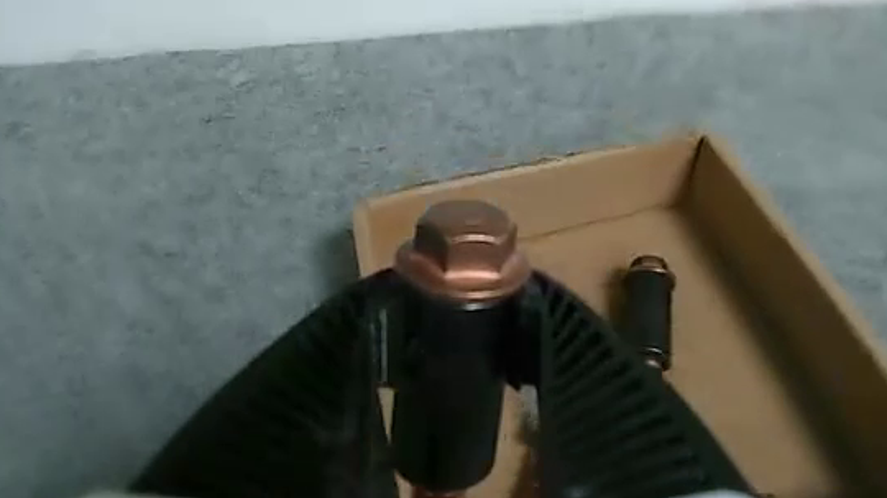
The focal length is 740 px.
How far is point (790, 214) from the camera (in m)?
0.333
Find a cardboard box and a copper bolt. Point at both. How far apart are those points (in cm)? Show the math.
Cardboard box: pixel (782, 370), depth ≈ 27.0 cm
Copper bolt: pixel (462, 255), depth ≈ 10.8 cm
Gap in the image plane ≈ 12.7 cm
Depth gap = 27.0 − 10.8 = 16.2 cm
Straight-line distance = √(gap in the image plane² + depth gap²) = √(12.7² + 16.2²) = 20.6 cm
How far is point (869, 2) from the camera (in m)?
0.478
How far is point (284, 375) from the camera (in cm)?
9.3
